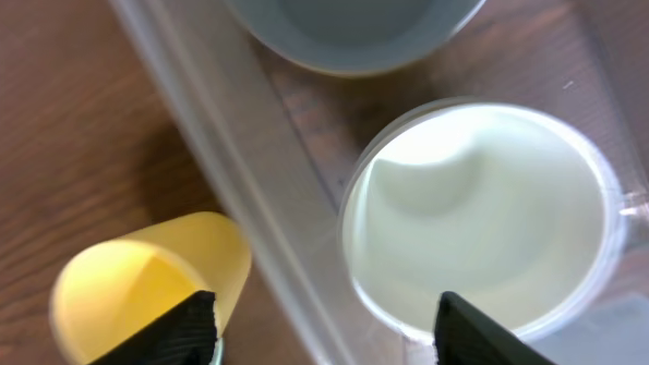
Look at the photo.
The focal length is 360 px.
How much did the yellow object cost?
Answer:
The photo can't tell me that.
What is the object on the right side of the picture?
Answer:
It is a whitish, round, open container, like a cup or bowl.
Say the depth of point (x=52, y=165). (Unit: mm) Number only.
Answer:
237
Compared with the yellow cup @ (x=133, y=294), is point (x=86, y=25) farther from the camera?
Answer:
yes
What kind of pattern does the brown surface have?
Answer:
It has a dark wood-grain pattern.
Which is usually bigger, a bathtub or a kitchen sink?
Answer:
A bathtub
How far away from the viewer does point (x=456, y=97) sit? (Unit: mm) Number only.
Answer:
200
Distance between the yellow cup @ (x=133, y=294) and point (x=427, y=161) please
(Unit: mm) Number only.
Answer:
178
